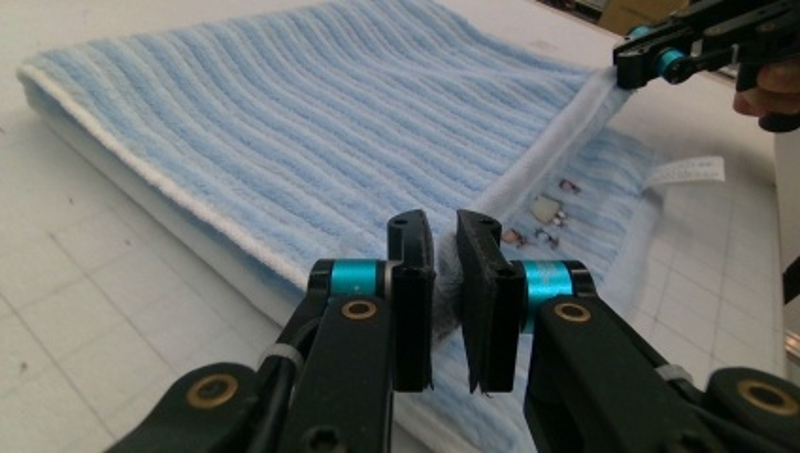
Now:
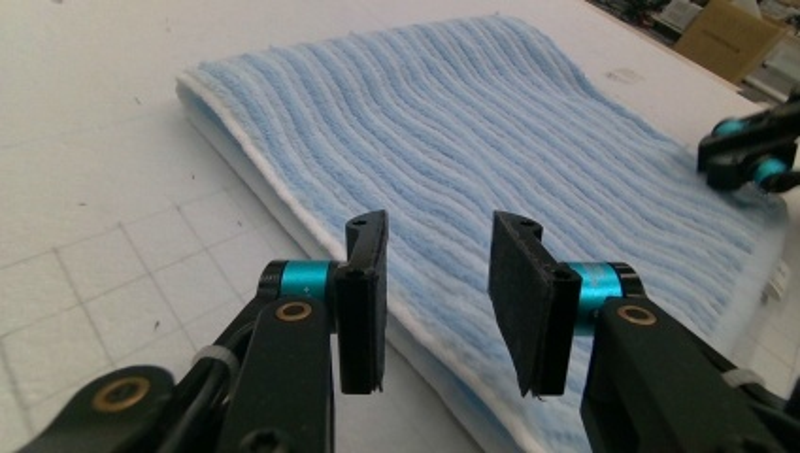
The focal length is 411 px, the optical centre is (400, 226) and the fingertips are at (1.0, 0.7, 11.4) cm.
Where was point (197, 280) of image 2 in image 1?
[75, 310]
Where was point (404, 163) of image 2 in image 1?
[304, 151]
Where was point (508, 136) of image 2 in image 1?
[411, 110]
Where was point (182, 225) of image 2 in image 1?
[57, 254]
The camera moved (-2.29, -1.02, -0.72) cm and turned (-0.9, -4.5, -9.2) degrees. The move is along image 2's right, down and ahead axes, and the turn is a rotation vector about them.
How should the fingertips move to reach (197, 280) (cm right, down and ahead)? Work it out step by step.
Same point in image 1: (75, 310)
Lens distortion: small
Without the rotation = (75, 310) rotated by (0.9, 4.5, 9.2) degrees = (117, 251)
Disparity in x = 117 - 197 = -80 px
Pixels from centre = 117 - 400 = -283 px
Depth = (focal length × move right - pixels from centre × move ahead) / disparity = (411 × (-2.29) - (-283) × (-0.72)) / (-80) = (-941.19 - 203.76) / (-80) = -1144.95 / (-80) = 14.3 cm
Right of the camera = (x - centre x) × depth / focal length = (197 - 400) × 14.3 / 411 = -7.1 cm
Down from the camera = (y - centre y) × depth / focal length = (280 - 226) × 14.3 / 411 = 1.9 cm
Offset = (right, down, depth) - fingertips = (-7.1, 1.9, 14.3) - (1.0, 0.7, 11.4) = (-8.1, 1.2, 2.9) cm
Is that point where the fingertips would close? no
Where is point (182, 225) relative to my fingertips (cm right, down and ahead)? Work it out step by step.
Same point in image 1: (57, 254)
Lens distortion: small
Without the rotation = (57, 254) rotated by (0.9, 4.5, 9.2) degrees = (109, 197)
Disparity in x = 109 - 182 = -73 px
Pixels from centre = 109 - 400 = -291 px
Depth = (focal length × move right - pixels from centre × move ahead) / disparity = (411 × (-2.29) - (-291) × (-0.72)) / (-73) = (-941.19 - 209.52) / (-73) = -1150.71 / (-73) = 15.8 cm
Right of the camera = (x - centre x) × depth / focal length = (182 - 400) × 15.8 / 411 = -8.4 cm
Down from the camera = (y - centre y) × depth / focal length = (225 - 226) × 15.8 / 411 = 0.0 cm
Offset = (right, down, depth) - fingertips = (-8.4, 0.0, 15.8) - (1.0, 0.7, 11.4) = (-9.4, -0.7, 4.4) cm
Is that point where the fingertips would close? no
